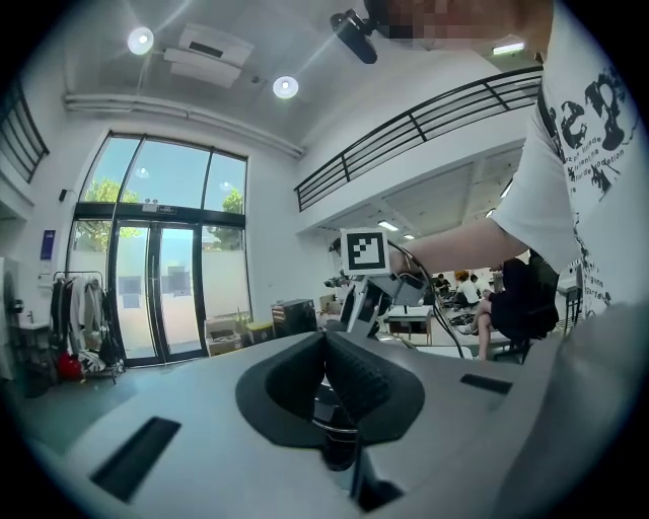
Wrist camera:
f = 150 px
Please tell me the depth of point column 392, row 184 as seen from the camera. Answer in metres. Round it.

Point column 392, row 184 sits about 2.6 m away.

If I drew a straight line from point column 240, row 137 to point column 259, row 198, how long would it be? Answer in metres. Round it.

Around 2.0 m, point to point.

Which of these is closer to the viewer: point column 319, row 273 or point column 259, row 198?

Point column 259, row 198 is closer.

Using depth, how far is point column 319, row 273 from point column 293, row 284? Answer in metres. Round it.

About 1.0 m apart.

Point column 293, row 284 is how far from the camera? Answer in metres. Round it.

Point column 293, row 284 sits about 4.1 m away.

